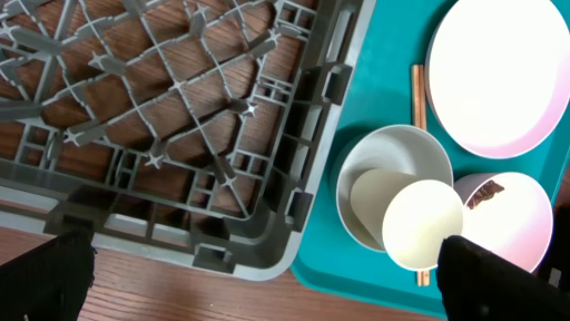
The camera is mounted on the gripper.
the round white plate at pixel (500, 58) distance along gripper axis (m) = 0.316
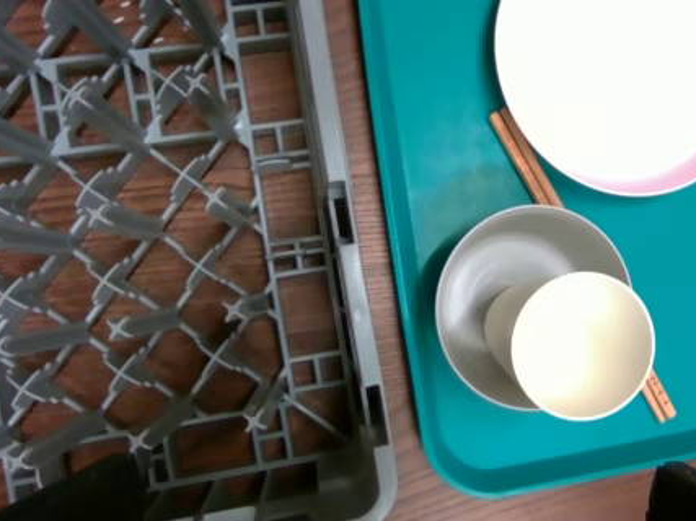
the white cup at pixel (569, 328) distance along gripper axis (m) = 0.163
